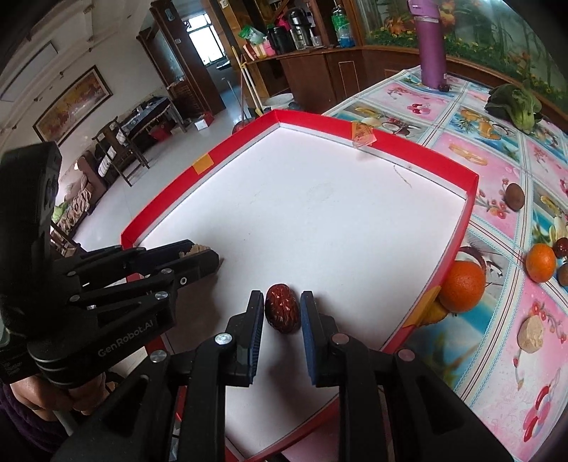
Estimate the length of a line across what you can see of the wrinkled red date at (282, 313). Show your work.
True size ~ 2.9 cm
Edges: (275, 284), (287, 333)
Apparent size = sqrt((287 - 275)**2 + (333 - 284)**2) = 50 px
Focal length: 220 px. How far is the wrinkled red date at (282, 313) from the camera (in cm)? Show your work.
Distance from the camera = focal length * true size / apparent size = 220 * 2.9 / 50 = 12.8 cm
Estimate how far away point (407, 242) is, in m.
0.136
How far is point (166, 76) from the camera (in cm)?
302.2
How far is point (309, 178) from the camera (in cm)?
19.9
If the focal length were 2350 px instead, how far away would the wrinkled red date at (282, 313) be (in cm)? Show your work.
Distance from the camera = focal length * true size / apparent size = 2350 * 2.9 / 50 = 136.3 cm
